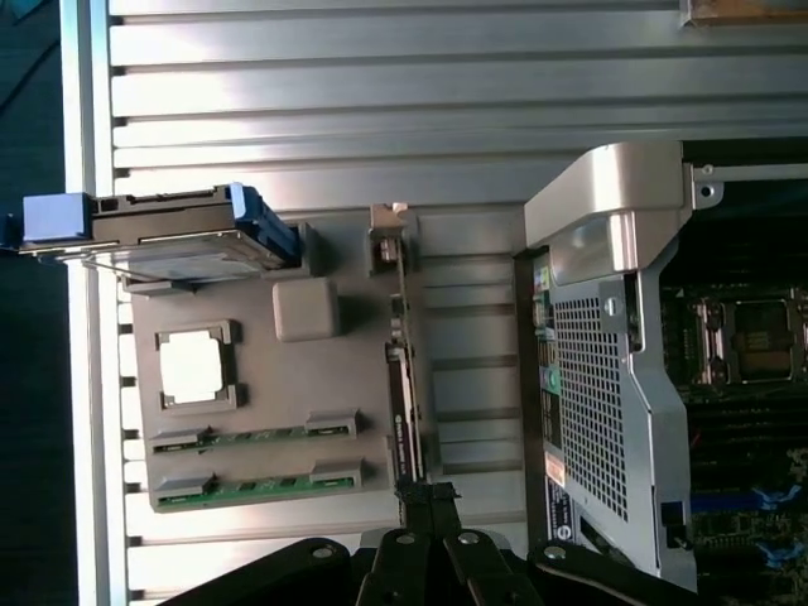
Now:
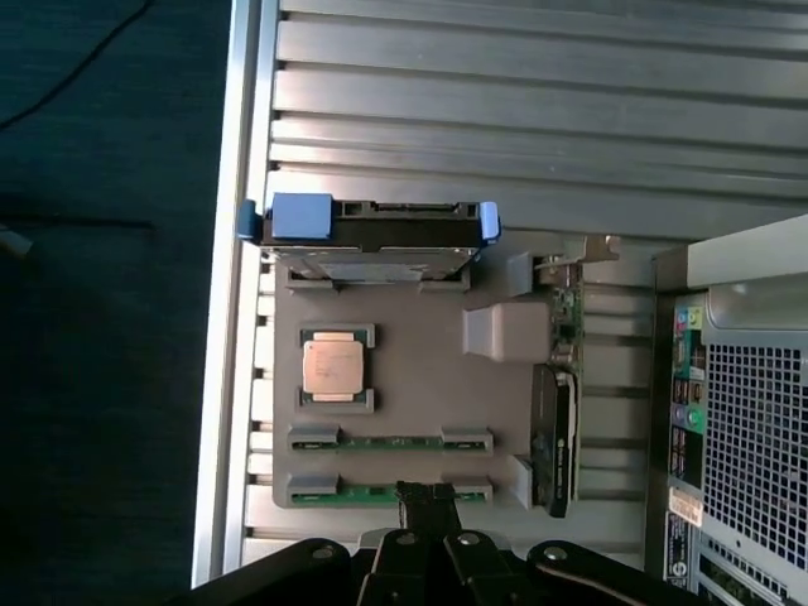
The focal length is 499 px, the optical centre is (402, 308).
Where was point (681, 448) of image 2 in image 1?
[548, 412]
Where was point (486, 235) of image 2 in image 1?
[236, 215]
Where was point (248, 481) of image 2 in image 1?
[126, 491]
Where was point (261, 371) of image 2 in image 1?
[132, 379]
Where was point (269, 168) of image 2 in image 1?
[116, 176]
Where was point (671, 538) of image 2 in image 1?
[552, 502]
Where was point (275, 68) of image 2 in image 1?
[112, 74]
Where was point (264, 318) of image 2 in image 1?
[128, 326]
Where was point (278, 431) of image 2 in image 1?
[148, 437]
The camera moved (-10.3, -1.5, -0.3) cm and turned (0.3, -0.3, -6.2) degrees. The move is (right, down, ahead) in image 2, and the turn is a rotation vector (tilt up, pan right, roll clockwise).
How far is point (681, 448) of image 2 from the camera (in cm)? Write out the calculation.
Match in image 1: (548, 412)
Lens distortion: small
Without the rotation = (548, 412) rotated by (-0.3, 0.3, 6.2) degrees = (539, 430)
Shift in x = 539 - 681 = -142 px
Pixels from centre = 539 - 402 = 137 px
Depth = (focal length × move right - pixels from centre × move ahead) / shift = (499 × (-10.3) - 137 × (-0.3)) / (-142) = (-5139.7 - (-41.1)) / (-142) = -5098.6 / (-142) = 35.9 cm
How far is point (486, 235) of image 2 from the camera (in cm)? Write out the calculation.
Match in image 1: (236, 215)
Lens distortion: small
Without the rotation = (236, 215) rotated by (-0.3, 0.3, 6.2) degrees = (250, 201)
Shift in x = 250 - 486 = -236 px
Pixels from centre = 250 - 402 = -152 px
Depth = (focal length × move right - pixels from centre × move ahead) / shift = (499 × (-10.3) - (-152) × (-0.3)) / (-236) = (-5139.7 - 45.6) / (-236) = -5185.3 / (-236) = 22.0 cm
